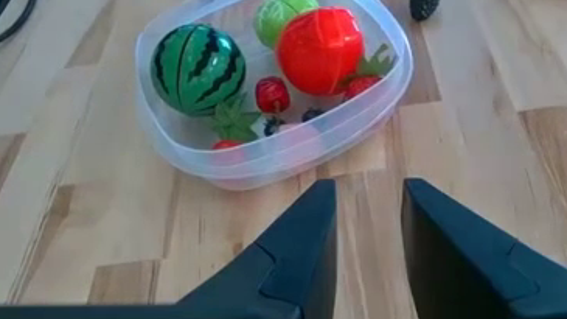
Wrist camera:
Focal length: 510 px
Q: Estimate the melon seen at (199, 66)'s real width, not how big it looks in the image. No need to be exact. Reply in plain English.
A: The true width of the melon seen at (199, 66) is 6 cm.
Q: Where along the depth axis is the melon seen at (199, 66), counting from the camera? No need to be exact. Reply in plain English.
A: The estimated depth of the melon seen at (199, 66) from the camera is 30 cm.
